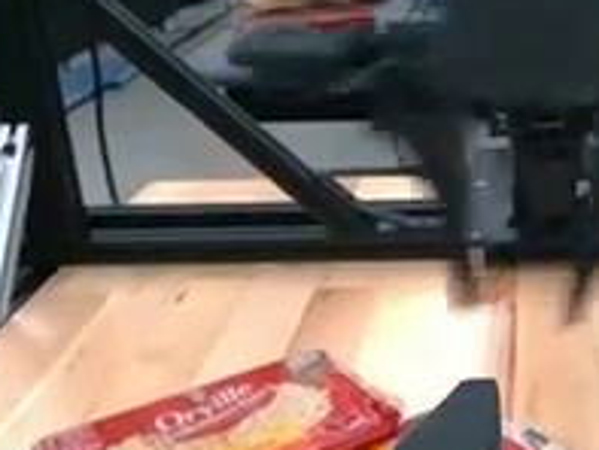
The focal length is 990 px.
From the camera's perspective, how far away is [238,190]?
863mm

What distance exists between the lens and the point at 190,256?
0.750 metres

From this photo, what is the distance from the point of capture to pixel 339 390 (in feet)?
1.729

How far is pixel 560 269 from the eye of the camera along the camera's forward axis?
2.192 ft

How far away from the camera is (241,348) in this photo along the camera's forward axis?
61.6cm

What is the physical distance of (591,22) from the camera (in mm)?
263

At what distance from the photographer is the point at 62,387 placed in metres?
0.599

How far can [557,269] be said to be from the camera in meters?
0.668

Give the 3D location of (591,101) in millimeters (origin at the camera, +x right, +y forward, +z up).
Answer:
(82, 267, 35)

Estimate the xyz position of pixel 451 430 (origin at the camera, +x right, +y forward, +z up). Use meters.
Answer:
(0.014, 0.089, -0.019)

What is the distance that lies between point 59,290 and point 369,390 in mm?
290

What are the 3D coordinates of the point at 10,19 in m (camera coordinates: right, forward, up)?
(-0.185, 0.697, 0.135)

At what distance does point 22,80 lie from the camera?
713 millimetres
